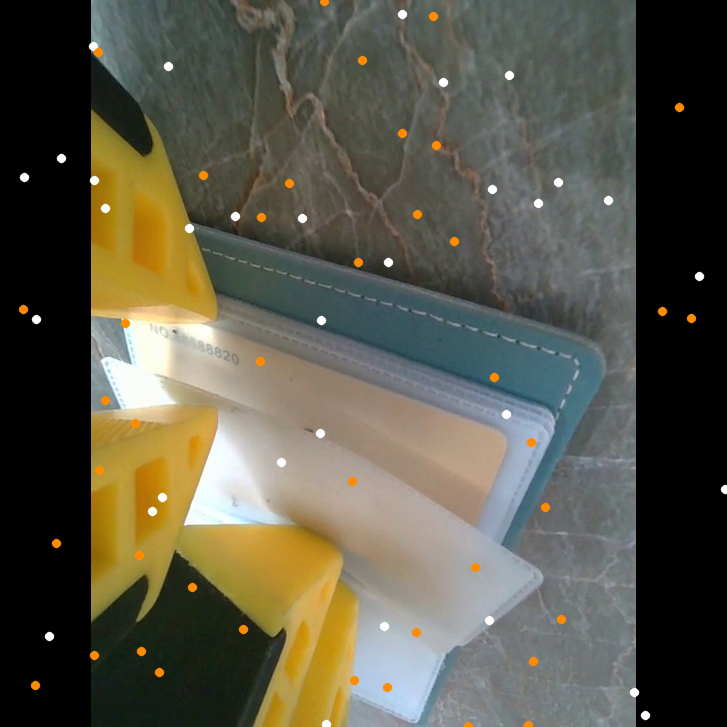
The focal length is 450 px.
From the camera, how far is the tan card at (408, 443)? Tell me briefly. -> Roughly 0.087 m from the viewpoint.
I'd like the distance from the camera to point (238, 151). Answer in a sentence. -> It's 0.079 m away.
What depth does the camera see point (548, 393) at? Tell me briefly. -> 0.072 m or so.
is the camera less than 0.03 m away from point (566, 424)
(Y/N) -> N.
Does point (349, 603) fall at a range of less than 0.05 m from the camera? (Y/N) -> N.
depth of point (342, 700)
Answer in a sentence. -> Its depth is about 0.118 m.
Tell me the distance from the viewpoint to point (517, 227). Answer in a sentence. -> I'd say 0.067 m.
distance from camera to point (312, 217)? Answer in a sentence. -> It's 0.080 m away.
